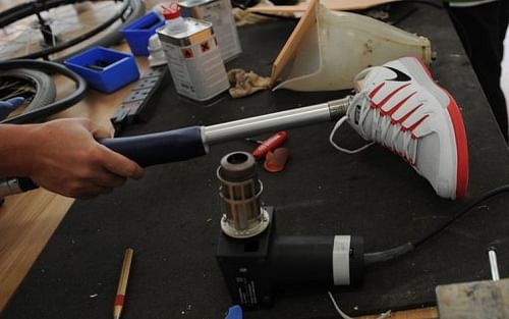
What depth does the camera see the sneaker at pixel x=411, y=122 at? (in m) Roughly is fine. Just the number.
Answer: 1.12
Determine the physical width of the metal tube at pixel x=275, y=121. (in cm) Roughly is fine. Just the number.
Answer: 3
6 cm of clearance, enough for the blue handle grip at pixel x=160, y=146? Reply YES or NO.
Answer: YES
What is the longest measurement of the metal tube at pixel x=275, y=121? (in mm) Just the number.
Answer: 250
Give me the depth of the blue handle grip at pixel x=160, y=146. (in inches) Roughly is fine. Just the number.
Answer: 44
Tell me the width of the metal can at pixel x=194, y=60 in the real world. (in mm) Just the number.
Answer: 106
